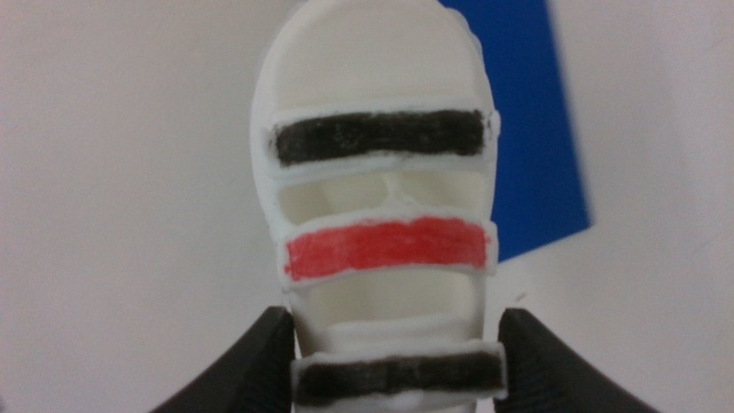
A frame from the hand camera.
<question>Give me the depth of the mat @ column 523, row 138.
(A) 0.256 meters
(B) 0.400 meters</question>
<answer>(A) 0.256 meters</answer>
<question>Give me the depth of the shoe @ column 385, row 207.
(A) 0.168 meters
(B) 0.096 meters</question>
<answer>(B) 0.096 meters</answer>
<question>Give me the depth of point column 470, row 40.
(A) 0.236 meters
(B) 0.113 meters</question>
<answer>(A) 0.236 meters</answer>
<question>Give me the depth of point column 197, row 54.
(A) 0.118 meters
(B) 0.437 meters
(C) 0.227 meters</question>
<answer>(C) 0.227 meters</answer>
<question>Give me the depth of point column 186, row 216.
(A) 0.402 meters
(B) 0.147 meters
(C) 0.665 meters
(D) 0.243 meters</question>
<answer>(D) 0.243 meters</answer>
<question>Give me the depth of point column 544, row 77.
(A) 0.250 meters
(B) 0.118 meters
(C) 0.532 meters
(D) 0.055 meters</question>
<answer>(A) 0.250 meters</answer>
